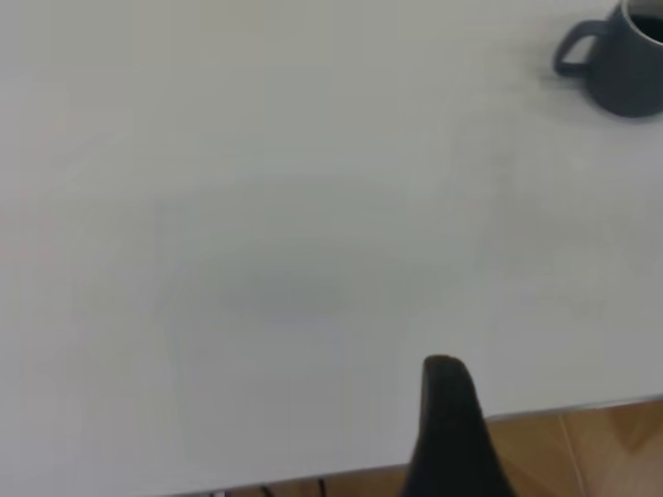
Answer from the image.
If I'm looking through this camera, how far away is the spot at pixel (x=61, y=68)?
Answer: 60.5 centimeters
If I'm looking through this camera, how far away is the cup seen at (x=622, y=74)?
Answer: 53.8 centimeters
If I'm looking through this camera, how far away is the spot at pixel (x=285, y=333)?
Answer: 49.5 centimeters
